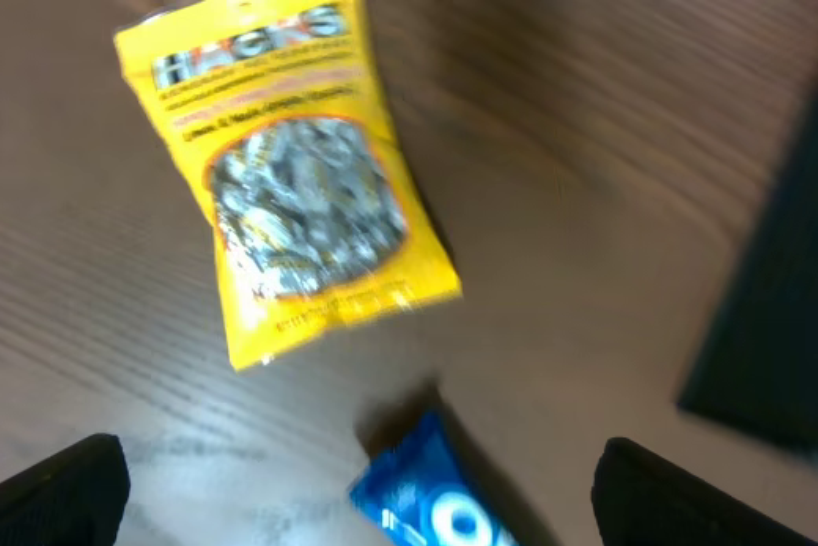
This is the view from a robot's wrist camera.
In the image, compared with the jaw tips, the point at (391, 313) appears higher.
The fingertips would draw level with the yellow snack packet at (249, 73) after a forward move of 0.171 metres.
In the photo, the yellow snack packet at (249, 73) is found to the left of the gripper.
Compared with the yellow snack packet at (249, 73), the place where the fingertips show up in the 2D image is lower.
